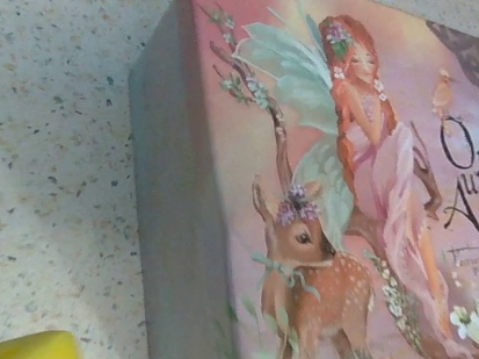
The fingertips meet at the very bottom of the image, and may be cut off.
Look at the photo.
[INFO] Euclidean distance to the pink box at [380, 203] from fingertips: 9.5 cm
